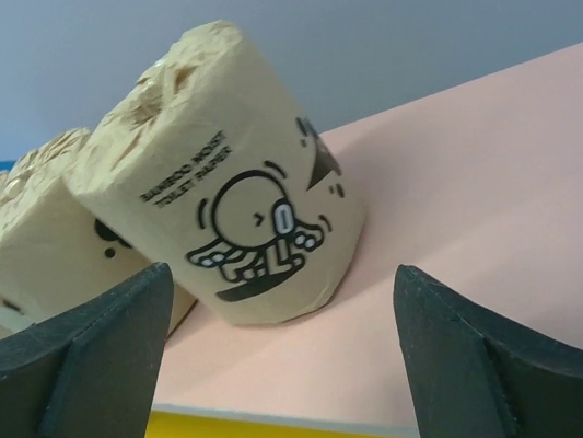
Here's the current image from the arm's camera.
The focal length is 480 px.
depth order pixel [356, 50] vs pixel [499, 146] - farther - pixel [356, 50]
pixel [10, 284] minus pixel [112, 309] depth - 13.9 cm
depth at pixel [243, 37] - 19.8 cm
